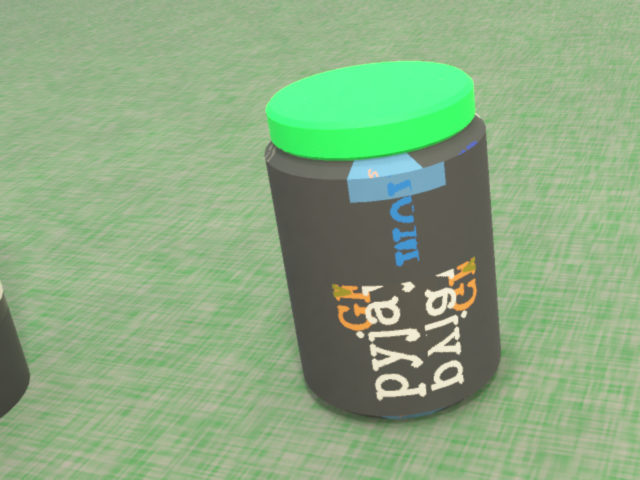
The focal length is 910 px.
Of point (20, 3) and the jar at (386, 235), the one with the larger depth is point (20, 3).
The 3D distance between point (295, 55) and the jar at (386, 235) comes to 27.0 inches.
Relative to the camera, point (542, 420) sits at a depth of 14.5 inches.
